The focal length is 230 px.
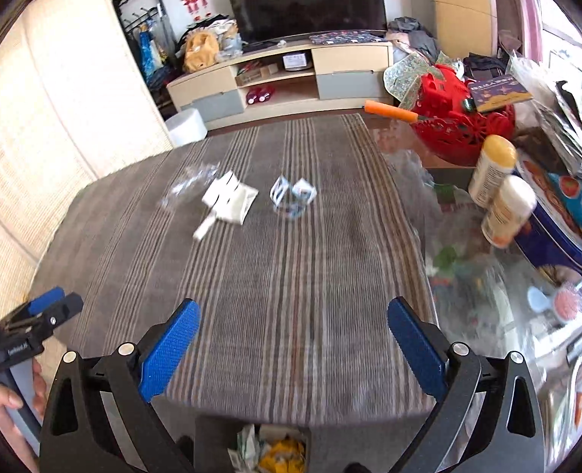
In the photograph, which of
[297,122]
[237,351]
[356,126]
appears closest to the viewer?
[237,351]

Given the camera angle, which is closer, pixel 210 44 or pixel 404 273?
pixel 404 273

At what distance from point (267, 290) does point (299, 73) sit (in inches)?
57.16

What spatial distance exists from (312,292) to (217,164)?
0.323 m

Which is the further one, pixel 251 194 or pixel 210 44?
pixel 210 44

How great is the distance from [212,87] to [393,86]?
45.66 inches

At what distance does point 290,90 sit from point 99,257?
1609 millimetres

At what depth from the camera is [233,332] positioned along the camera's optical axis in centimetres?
22.3

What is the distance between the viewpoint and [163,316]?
24.7 centimetres

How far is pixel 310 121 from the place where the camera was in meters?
0.464

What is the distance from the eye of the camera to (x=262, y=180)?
365 mm

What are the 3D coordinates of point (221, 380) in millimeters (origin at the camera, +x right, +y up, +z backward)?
(-69, -143, -192)

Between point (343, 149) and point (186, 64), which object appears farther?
point (186, 64)

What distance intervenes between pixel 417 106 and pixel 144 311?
545 mm

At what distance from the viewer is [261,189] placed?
1.155 ft

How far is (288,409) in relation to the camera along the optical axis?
16.7 centimetres

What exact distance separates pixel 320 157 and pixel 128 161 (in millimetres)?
1043

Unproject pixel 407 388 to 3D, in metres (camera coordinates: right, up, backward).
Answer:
(0.102, -0.134, -0.155)

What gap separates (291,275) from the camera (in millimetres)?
252

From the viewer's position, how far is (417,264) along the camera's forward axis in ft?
0.724

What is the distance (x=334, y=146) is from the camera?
1.274 feet

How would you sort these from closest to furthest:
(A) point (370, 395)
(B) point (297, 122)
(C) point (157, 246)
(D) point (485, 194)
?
(A) point (370, 395) < (D) point (485, 194) < (C) point (157, 246) < (B) point (297, 122)

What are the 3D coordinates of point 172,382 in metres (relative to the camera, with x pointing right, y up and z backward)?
(-0.130, -0.159, -0.194)
